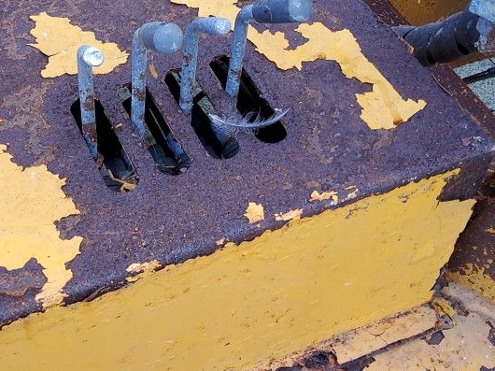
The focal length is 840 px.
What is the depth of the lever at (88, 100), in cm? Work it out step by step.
Edge pixels: (91, 45), (91, 156)
Physical span ≈ 8.3 cm
Span in the image = 156 − 45 = 111 px
Depth = focal length × physical span / span in the image = 840 × 8.3 / 111 = 62.8 cm
